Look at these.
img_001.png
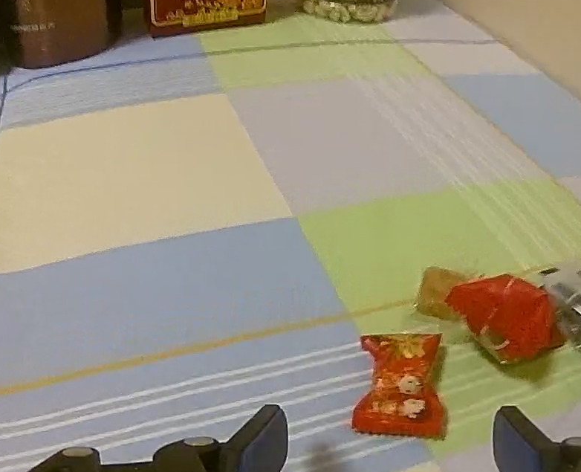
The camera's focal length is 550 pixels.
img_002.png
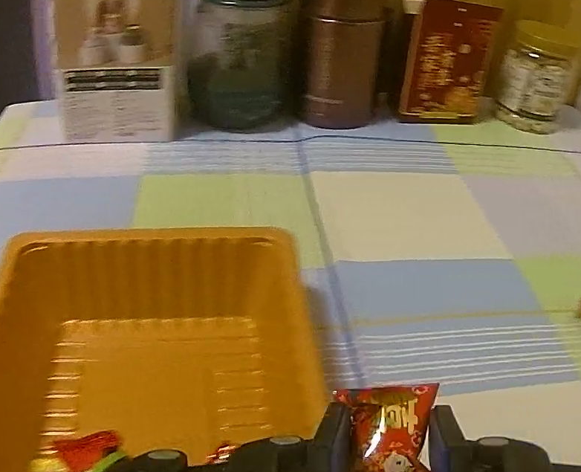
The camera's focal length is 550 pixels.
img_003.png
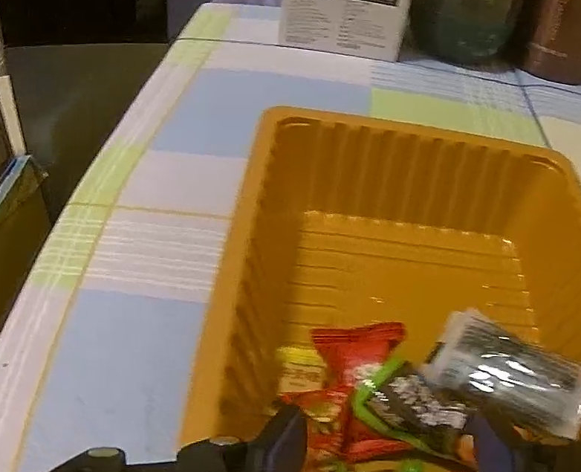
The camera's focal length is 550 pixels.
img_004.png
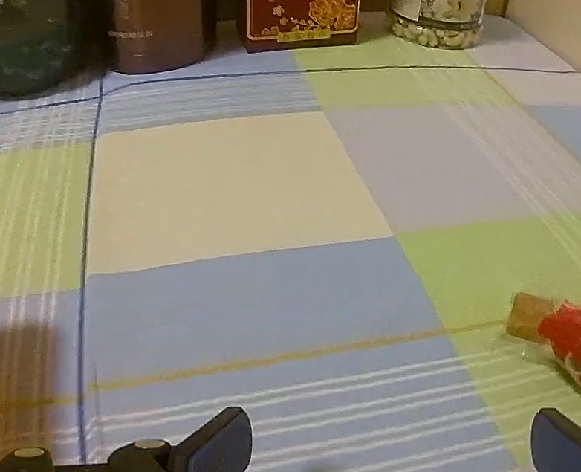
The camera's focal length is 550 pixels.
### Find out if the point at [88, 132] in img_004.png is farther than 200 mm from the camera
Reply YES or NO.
YES.

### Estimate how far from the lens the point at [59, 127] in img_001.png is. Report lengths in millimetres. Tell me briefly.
Looks like 355 mm.

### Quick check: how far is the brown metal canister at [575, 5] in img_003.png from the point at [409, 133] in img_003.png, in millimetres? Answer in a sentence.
I'd say 357 mm.

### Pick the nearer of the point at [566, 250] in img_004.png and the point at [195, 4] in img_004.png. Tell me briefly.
Looks like the point at [566, 250] in img_004.png.

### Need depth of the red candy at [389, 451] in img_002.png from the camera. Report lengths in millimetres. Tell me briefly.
Roughly 130 mm from the viewpoint.

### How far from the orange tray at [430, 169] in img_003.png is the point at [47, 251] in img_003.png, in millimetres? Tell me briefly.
Close to 260 mm.

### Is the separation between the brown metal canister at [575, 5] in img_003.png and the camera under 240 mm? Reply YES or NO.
NO.

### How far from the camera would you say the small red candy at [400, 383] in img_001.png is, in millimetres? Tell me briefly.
Roughly 195 mm.

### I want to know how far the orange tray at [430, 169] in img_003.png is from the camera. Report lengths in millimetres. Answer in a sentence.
It's about 360 mm away.

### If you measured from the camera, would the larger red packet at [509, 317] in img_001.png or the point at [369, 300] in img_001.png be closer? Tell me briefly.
The larger red packet at [509, 317] in img_001.png, I think.

